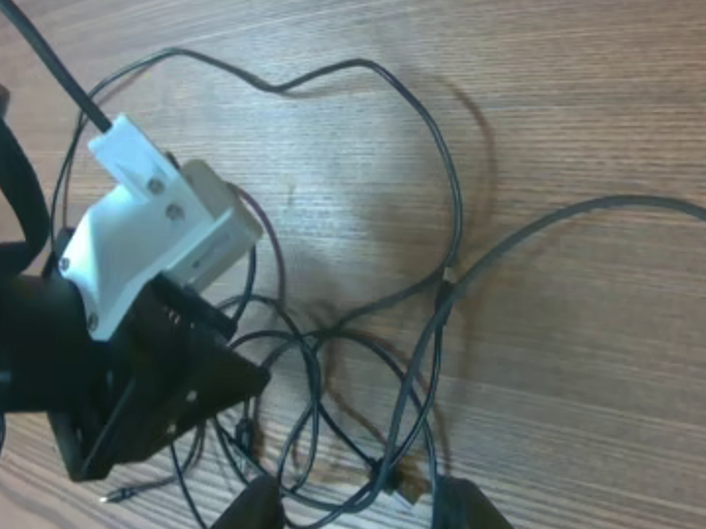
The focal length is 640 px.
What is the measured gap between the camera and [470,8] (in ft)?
1.015

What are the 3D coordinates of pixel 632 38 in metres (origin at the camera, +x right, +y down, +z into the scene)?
(0.121, -0.098, 0.273)

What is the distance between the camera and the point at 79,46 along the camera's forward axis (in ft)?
1.490

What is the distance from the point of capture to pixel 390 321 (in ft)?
1.098

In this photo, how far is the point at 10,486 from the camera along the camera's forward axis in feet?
1.669

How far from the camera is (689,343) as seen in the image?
0.264 meters

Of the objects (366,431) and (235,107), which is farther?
(235,107)

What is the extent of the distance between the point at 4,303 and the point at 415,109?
205mm

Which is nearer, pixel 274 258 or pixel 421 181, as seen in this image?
pixel 421 181

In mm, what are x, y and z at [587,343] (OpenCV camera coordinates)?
(106, 36, 285)

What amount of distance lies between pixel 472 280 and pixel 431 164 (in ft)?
0.203

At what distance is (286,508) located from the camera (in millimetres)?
371

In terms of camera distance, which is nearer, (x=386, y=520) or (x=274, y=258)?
(x=386, y=520)

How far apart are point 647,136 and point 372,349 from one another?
16.8 cm

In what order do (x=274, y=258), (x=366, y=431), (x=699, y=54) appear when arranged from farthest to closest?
(x=274, y=258) → (x=366, y=431) → (x=699, y=54)

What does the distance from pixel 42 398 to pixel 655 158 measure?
267 millimetres

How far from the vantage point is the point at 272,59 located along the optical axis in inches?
14.55

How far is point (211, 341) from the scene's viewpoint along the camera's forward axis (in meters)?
0.279

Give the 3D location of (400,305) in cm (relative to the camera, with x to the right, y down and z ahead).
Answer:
(2.5, 2.2, 33.1)

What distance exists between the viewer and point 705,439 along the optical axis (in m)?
0.261

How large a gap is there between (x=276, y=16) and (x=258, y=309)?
0.170 metres

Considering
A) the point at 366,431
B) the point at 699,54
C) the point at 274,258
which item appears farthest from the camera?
the point at 274,258

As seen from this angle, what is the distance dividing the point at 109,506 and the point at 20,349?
0.866ft
